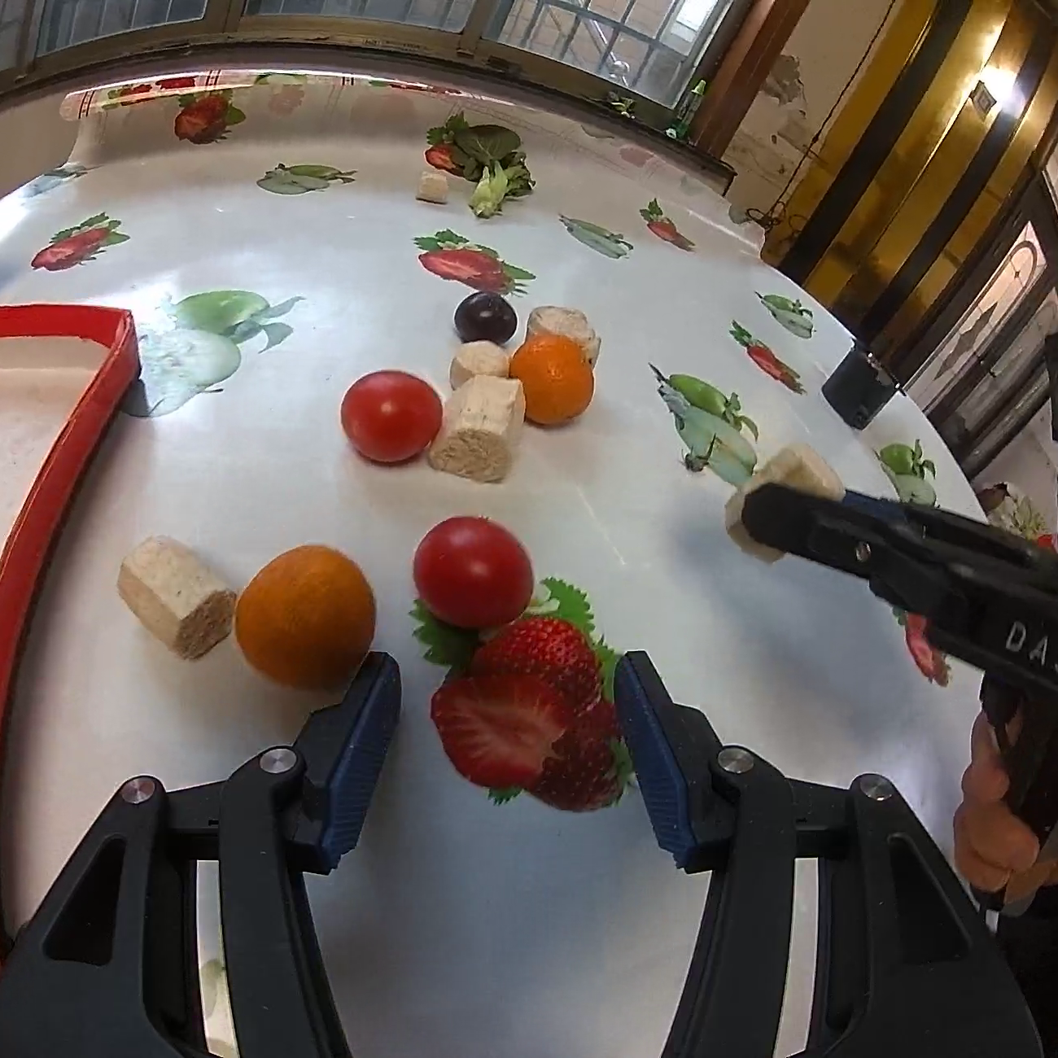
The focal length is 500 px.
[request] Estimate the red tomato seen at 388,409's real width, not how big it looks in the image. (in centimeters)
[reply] 3.3cm
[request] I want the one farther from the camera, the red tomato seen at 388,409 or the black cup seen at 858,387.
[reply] That would be the black cup.
